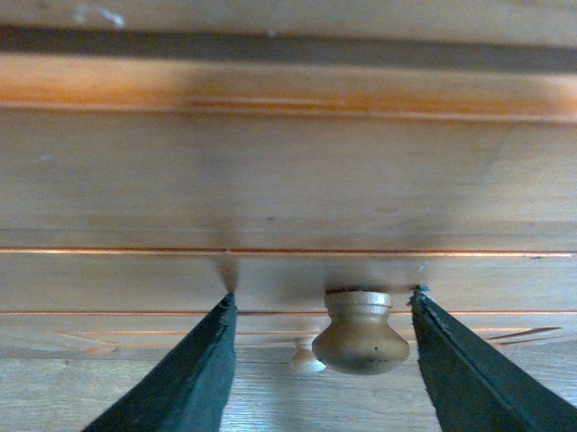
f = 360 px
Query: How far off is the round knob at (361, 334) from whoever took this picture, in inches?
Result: 3.5 in.
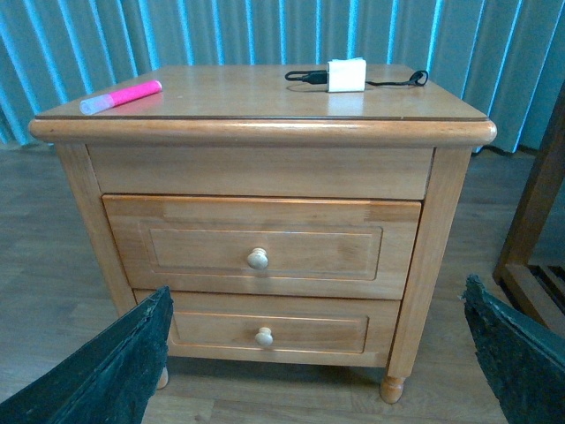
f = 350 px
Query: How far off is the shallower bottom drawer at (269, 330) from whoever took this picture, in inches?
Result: 20.5 in.
